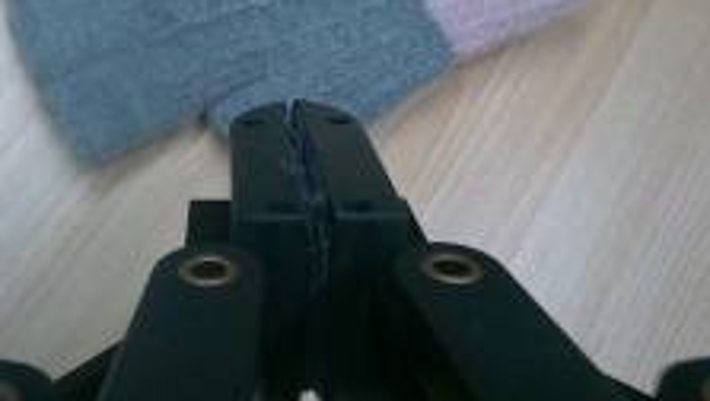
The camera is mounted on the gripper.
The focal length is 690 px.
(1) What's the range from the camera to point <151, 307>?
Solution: 6.7 cm, roughly.
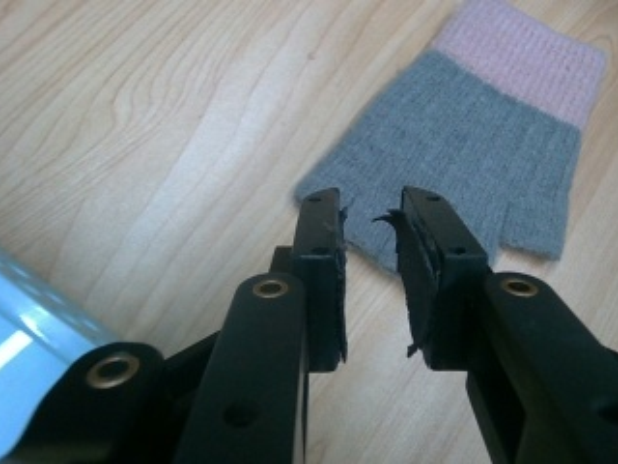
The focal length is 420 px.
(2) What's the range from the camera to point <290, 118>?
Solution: 19.4 cm, roughly.
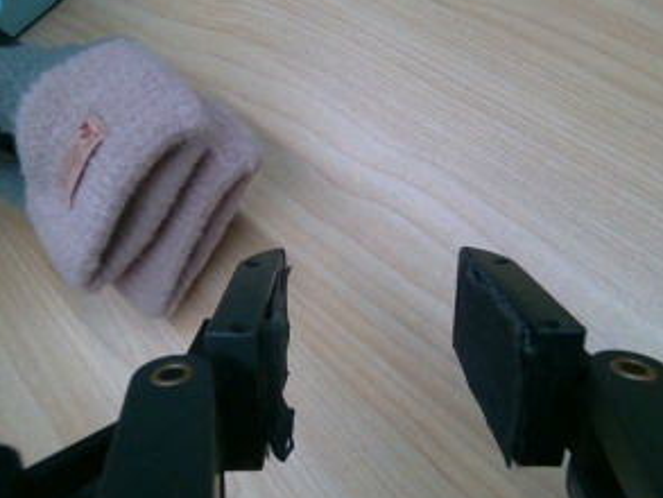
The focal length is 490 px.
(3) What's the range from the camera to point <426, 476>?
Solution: 15.6 cm, roughly.
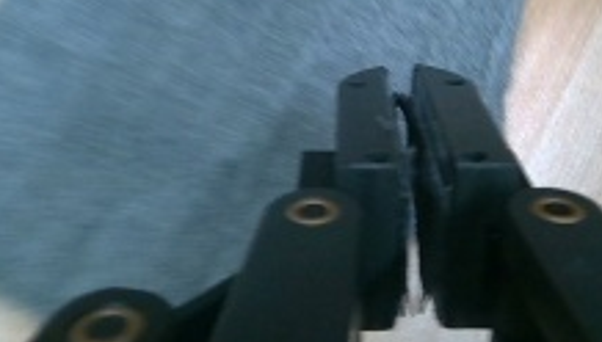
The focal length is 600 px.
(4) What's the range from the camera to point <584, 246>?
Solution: 6.3 cm, roughly.
